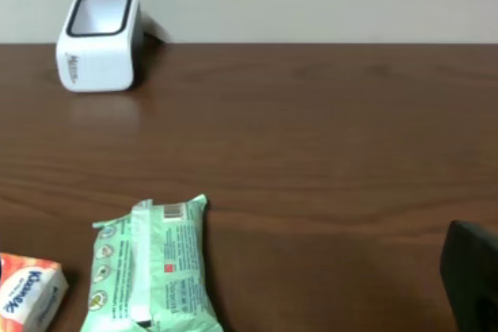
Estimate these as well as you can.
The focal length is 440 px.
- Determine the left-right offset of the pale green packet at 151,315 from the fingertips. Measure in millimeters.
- Left: 34 mm.
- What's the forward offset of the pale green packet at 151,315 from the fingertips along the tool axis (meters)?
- About 0.095 m.
